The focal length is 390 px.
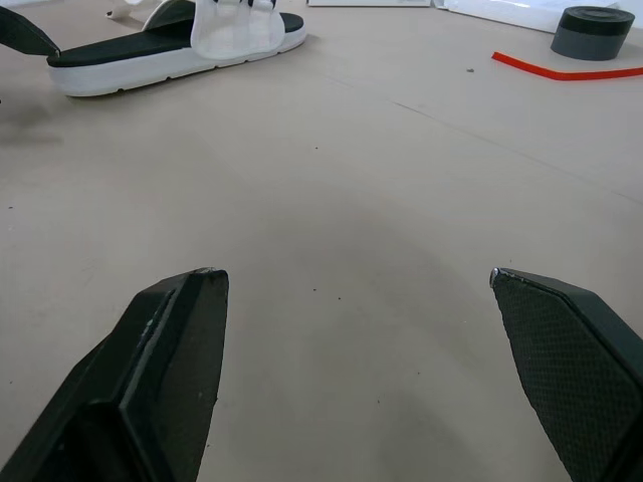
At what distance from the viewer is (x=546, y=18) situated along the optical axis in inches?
18.99

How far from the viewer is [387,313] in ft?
0.500

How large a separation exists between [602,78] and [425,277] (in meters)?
0.347

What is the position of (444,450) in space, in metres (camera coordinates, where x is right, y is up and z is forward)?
(0.034, -0.058, 0.108)

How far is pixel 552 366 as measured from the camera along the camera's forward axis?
0.246 feet

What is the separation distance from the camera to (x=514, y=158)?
0.818 ft

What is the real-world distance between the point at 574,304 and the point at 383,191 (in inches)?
6.15

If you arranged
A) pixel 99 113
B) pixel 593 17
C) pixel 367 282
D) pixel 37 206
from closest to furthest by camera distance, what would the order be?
pixel 367 282 → pixel 37 206 → pixel 99 113 → pixel 593 17

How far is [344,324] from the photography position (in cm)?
14.9

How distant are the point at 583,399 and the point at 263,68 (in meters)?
0.384

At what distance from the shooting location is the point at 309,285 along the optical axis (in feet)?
0.541

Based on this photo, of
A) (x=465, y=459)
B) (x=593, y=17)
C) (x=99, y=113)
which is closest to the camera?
(x=465, y=459)

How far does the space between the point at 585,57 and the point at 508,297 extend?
446 millimetres

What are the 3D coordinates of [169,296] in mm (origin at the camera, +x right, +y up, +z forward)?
(-28, -10, 71)

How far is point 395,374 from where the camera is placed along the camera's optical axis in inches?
5.16

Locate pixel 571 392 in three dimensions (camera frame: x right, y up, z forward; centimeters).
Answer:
(4.4, -2.6, 6.9)

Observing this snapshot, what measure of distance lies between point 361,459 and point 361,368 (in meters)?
0.031

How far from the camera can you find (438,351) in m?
0.136

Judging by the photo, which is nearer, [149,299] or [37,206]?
[149,299]

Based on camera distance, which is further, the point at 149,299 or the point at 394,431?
the point at 394,431

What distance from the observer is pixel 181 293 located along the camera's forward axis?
73 millimetres

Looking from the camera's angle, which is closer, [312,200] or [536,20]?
[312,200]

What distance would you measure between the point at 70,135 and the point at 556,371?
322 mm
